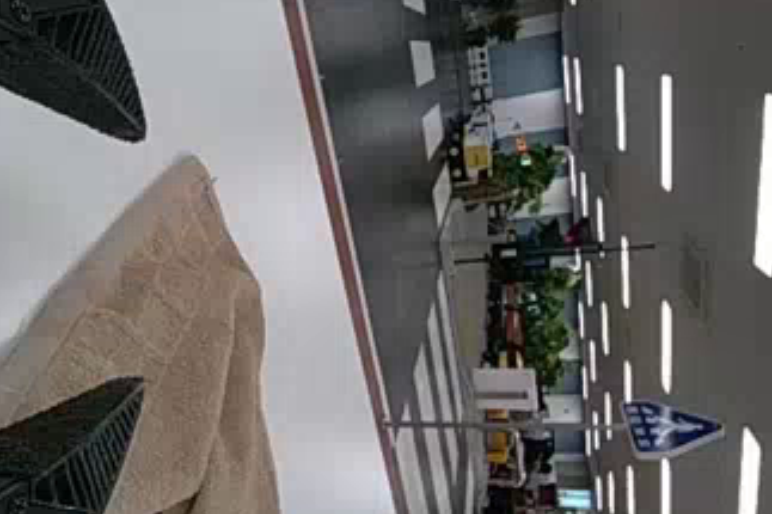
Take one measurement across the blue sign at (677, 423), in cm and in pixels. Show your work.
Physical span ≈ 47.5 cm
Edges: (628, 432), (708, 418)
Span in pixels = sqrt((708 - 628)^2 + (432 - 418)^2) = 81 px
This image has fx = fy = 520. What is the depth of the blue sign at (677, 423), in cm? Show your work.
Distance = focal length * physical span / span in pixels = 520 * 47.5 / 81 = 304.9 cm
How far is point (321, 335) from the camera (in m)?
0.576
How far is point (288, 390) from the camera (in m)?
0.488
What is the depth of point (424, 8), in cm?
734.1
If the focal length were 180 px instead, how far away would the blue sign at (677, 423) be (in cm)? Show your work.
Distance = focal length * physical span / span in pixels = 180 * 47.5 / 81 = 105.6 cm
